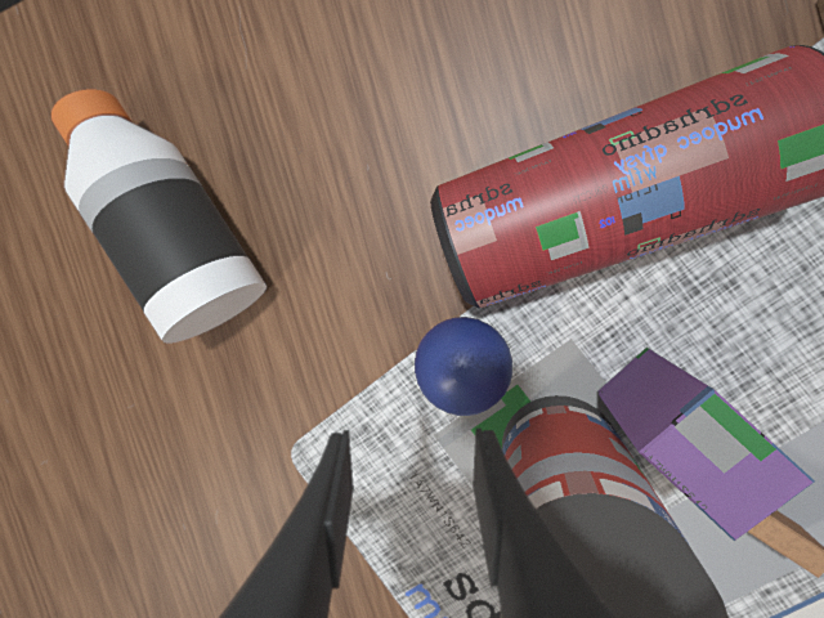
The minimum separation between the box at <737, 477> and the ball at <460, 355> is 4 cm.
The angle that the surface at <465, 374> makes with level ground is 9 deg.
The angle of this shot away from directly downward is 13 deg.
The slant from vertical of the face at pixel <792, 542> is 89 deg.
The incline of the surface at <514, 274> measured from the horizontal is 41 deg.
